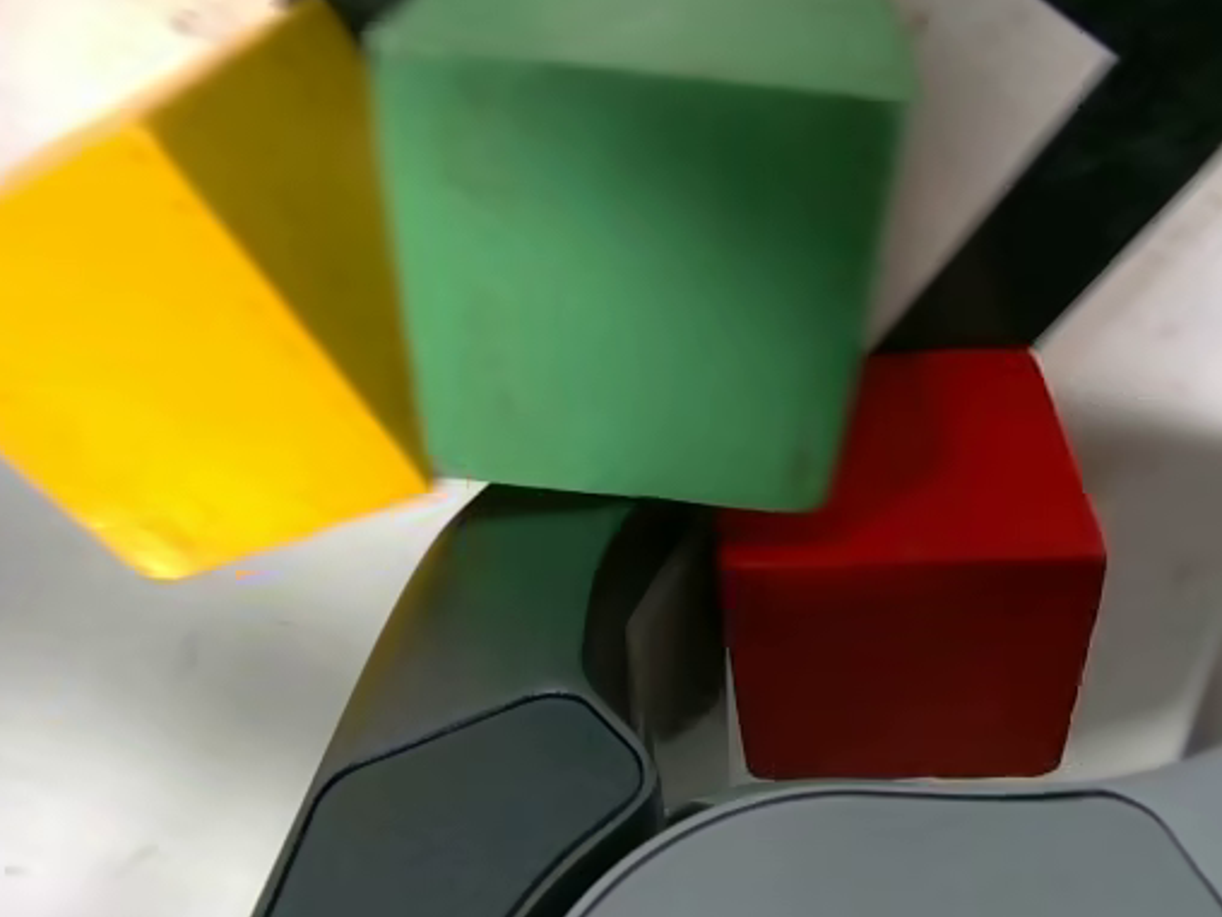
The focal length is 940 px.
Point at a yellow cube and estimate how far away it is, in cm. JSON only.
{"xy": [155, 316], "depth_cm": 7.9}
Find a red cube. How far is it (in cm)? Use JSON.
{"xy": [910, 566], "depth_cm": 9.4}
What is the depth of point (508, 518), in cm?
9.5
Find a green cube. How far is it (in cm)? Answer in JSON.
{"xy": [624, 222], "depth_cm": 7.2}
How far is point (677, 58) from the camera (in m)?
0.067
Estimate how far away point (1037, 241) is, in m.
0.111
